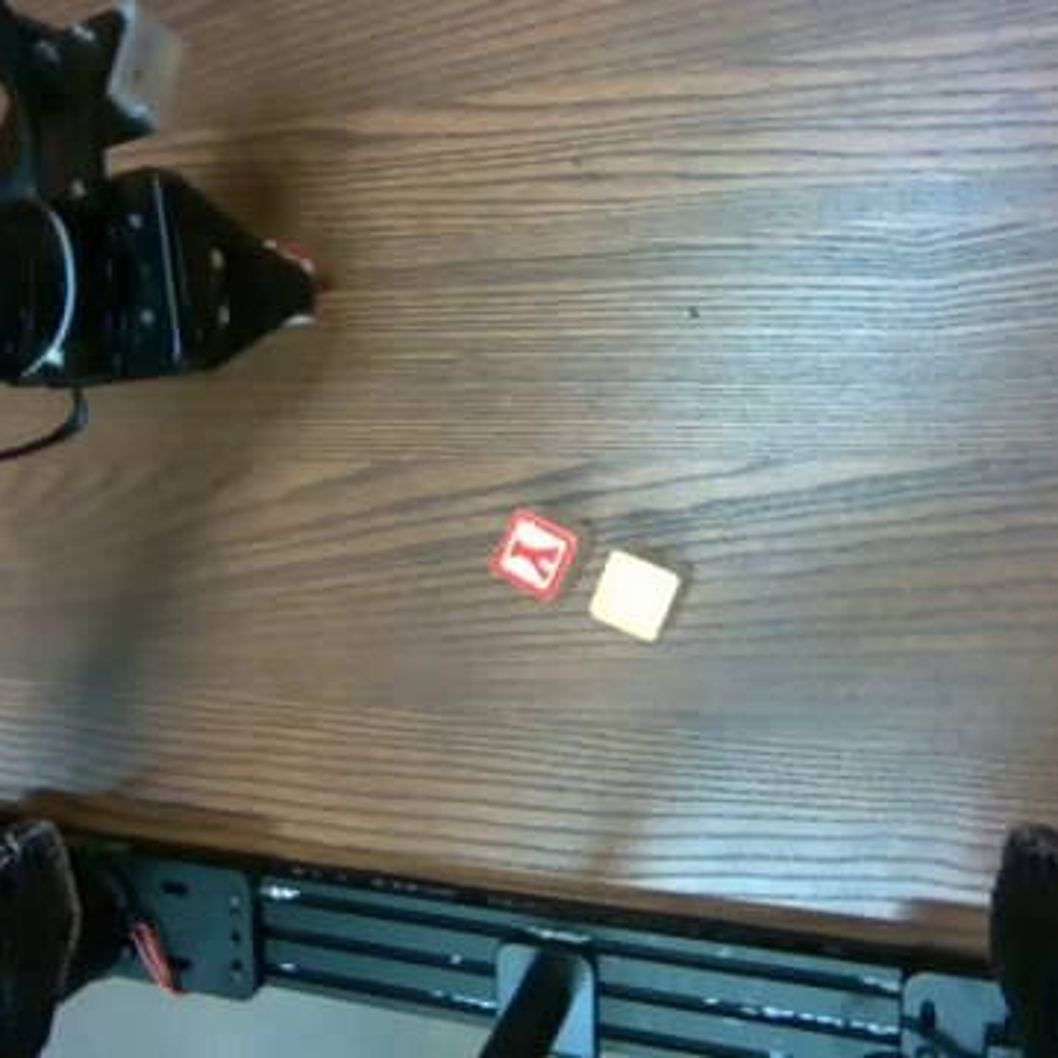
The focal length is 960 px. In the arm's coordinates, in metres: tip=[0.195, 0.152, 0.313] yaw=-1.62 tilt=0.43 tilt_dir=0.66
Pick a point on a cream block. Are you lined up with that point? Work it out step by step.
Cream block: at (630, 598)
Where the gripper would land: (750, 530)
Gap right in the image: about -0.046 m
Gap up in the image: about -0.026 m
Image right, in the arm's axes = (cos(yaw), sin(yaw)) = (cos(-1.62), sin(-1.62)) = (-0.049, -0.999)
Image up, in the arm's axes = (-sin(yaw), cos(yaw)) = (0.999, -0.049)
Move = gap right * image right + gap up * image up = -0.046 * (-0.049, -0.999) + (-0.026) * (0.999, -0.049) = (-0.024, 0.047) m
New position = tip + move = (0.195, 0.152) + (-0.024, 0.047) = (0.171, 0.199) m
Length of the move = sqrt((-0.024)^2 + 0.047^2) = 0.053 m
Lined up (within 0.02 m)? 0.053 >= 0.02, so no
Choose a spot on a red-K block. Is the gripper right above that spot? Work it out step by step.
Red-K block: at (536, 553)
Where the gripper would land: (750, 530)
Gap right in the image: about -0.087 m
Gap up in the image: about -0.010 m
Image right, in the arm's axes = (cos(yaw), sin(yaw)) = (cos(-1.62), sin(-1.62)) = (-0.049, -0.999)
Image up, in the arm's axes = (-sin(yaw), cos(yaw)) = (0.999, -0.049)
Move = gap right * image right + gap up * image up = -0.087 * (-0.049, -0.999) + (-0.010) * (0.999, -0.049) = (-0.006, 0.087) m
New position = tip + move = (0.195, 0.152) + (-0.006, 0.087) = (0.189, 0.239) m
Length of the move = sqrt((-0.006)^2 + 0.087^2) = 0.087 m
Lined up (within 0.02 m)? 0.087 >= 0.02, so no
